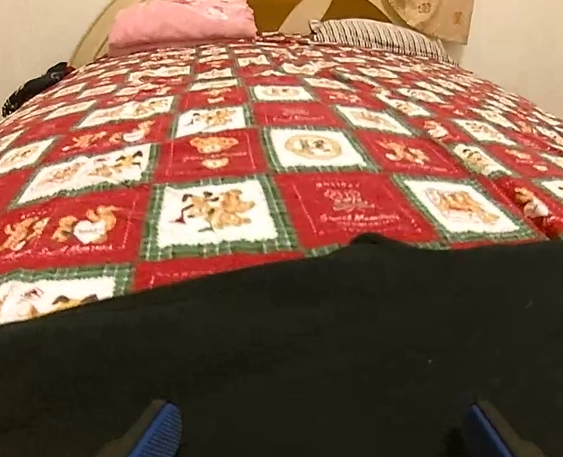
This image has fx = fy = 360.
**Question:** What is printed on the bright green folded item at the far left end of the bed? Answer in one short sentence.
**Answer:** The folded item at the far left end of the bed is pink, not bright green.

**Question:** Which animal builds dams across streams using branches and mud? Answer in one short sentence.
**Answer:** Beavers build dams across streams using branches and mud.

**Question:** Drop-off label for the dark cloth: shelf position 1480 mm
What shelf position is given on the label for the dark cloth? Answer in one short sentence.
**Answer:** The label gives a shelf position of 1480 mm.

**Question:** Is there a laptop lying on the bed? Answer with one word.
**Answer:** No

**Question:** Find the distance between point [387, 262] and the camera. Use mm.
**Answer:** Approx. 165 millimeters

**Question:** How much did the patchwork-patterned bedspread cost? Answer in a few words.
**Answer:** Can't tell from the photo.

